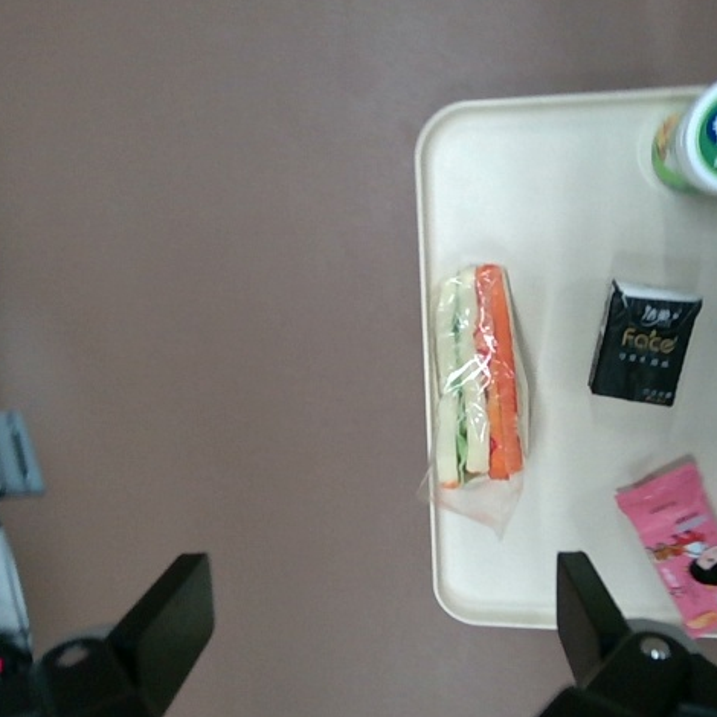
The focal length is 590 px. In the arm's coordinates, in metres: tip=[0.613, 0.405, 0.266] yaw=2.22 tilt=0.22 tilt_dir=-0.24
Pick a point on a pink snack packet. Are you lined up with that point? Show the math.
Pink snack packet: at (688, 546)
Spot straight below the gripper: (474, 343)
Offset right in the picture ≈ 0.142 m
Offset up in the picture ≈ -0.133 m
Picture right, in the arm's axes = (cos(yaw), sin(yaw)) = (cos(2.22), sin(2.22)) = (-0.605, 0.797)
Picture up, in the arm's axes = (-sin(yaw), cos(yaw)) = (-0.797, -0.605)
Move = offset right × picture right + offset up × picture up = 0.142 × (-0.605, 0.797) + (-0.133) × (-0.797, -0.605) = (0.020, 0.194) m
Target = tip + move = (0.613, 0.405) + (0.020, 0.194) = (0.633, 0.599) m
Distance to move = √(0.020² + 0.194²) = 0.195 m
Lined up (within 0.02 m)? 0.195 ≥ 0.02, so no
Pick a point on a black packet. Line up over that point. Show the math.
Black packet: at (644, 345)
Spot straight below the gripper: (474, 343)
Offset right in the picture ≈ 0.106 m
Offset up in the picture ≈ 0.000 m
Picture right, in the arm's axes = (cos(yaw), sin(yaw)) = (cos(2.22), sin(2.22)) = (-0.605, 0.797)
Picture up, in the arm's axes = (-sin(yaw), cos(yaw)) = (-0.797, -0.605)
Move = offset right × picture right + offset up × picture up = 0.106 × (-0.605, 0.797) + 0.000 × (-0.797, -0.605) = (-0.064, 0.084) m
Target = tip + move = (0.613, 0.405) + (-0.064, 0.084) = (0.549, 0.489) m
Distance to move = √((-0.064)² + 0.084²) = 0.106 m
Lined up to begin with (within 0.02 m)? 0.106 ≥ 0.02, so no
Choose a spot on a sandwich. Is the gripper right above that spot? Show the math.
Sandwich: at (478, 395)
Spot straight below the gripper: (474, 343)
Offset right in the picture ≈ 0.004 m
Offset up in the picture ≈ -0.031 m
Picture right, in the arm's axes = (cos(yaw), sin(yaw)) = (cos(2.22), sin(2.22)) = (-0.605, 0.797)
Picture up, in the arm's axes = (-sin(yaw), cos(yaw)) = (-0.797, -0.605)
Move = offset right × picture right + offset up × picture up = 0.004 × (-0.605, 0.797) + (-0.031) × (-0.797, -0.605) = (0.022, 0.022) m
Target = tip + move = (0.613, 0.405) + (0.022, 0.022) = (0.635, 0.427) m
Distance to move = √(0.022² + 0.022²) = 0.031 m
Lined up (within 0.02 m)? 0.031 ≥ 0.02, so no
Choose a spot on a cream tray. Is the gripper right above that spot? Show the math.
Cream tray: at (540, 218)
Spot straight below the gripper: (474, 343)
Offset right in the picture ≈ 0.040 m
Offset up in the picture ≈ 0.076 m
Picture right, in the arm's axes = (cos(yaw), sin(yaw)) = (cos(2.22), sin(2.22)) = (-0.605, 0.797)
Picture up, in the arm's axes = (-sin(yaw), cos(yaw)) = (-0.797, -0.605)
Move = offset right × picture right + offset up × picture up = 0.040 × (-0.605, 0.797) + 0.076 × (-0.797, -0.605) = (-0.085, -0.014) m
Target = tip + move = (0.613, 0.405) + (-0.085, -0.014) = (0.528, 0.391) m
Distance to move = √((-0.085)² + (-0.014)²) = 0.086 m
Lined up (within 0.02 m)? 0.086 ≥ 0.02, so no
